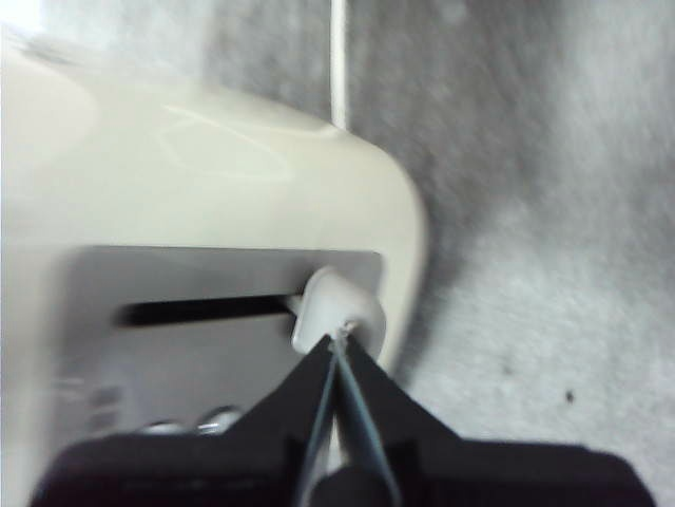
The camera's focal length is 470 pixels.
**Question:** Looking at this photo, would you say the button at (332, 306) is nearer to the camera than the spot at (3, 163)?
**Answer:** no

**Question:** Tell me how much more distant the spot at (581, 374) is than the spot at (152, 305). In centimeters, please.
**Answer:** Seen from the camera, the spot at (581, 374) lies further off than the spot at (152, 305) by about 5.2 cm.

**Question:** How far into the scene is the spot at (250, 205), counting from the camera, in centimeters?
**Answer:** Relative to the camera, the spot at (250, 205) sits at a depth of 13.5 cm.

